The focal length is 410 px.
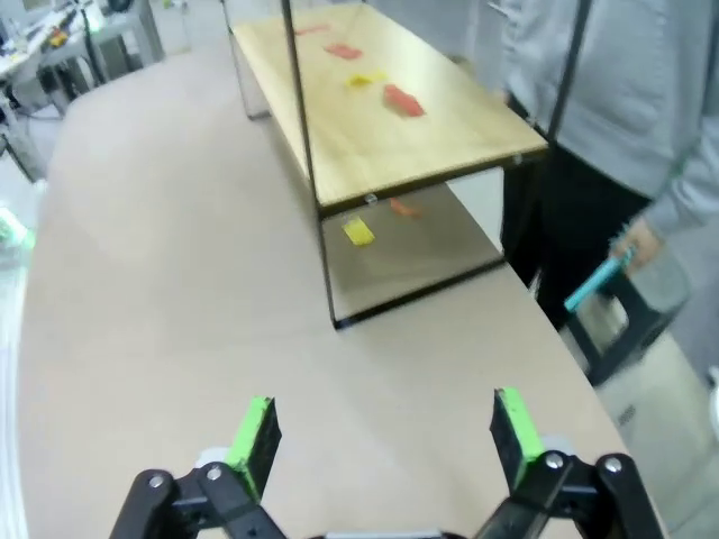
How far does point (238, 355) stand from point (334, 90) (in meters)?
0.27

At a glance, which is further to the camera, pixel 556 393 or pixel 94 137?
pixel 94 137

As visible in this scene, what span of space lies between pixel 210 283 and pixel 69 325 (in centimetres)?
21.1

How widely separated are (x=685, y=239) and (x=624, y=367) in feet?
2.42

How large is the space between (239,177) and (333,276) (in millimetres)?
227

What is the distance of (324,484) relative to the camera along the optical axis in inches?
11.87

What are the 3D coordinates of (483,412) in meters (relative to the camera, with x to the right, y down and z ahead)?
(0.113, 0.110, 0.319)

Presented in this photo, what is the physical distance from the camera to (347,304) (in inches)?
15.82

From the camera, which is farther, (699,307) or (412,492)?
(699,307)

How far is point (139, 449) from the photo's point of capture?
13.20 inches

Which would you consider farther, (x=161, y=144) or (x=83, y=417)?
(x=161, y=144)

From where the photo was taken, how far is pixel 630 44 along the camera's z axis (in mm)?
357

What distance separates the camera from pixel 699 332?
1.07 meters

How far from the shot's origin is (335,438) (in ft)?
1.06

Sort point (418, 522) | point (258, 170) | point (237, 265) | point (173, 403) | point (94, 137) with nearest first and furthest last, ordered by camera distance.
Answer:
point (418, 522) < point (173, 403) < point (237, 265) < point (258, 170) < point (94, 137)

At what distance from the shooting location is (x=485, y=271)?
40.0 centimetres

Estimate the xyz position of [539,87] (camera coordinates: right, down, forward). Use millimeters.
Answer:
(303, -307, 550)

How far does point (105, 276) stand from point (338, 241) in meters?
0.31

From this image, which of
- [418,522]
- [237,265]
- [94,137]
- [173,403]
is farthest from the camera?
[94,137]

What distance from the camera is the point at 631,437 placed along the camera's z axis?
1.01 meters

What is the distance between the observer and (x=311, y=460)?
315 millimetres

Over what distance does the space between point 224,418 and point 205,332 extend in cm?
9.8

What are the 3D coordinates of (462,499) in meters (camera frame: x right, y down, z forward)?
(0.089, 0.170, 0.279)
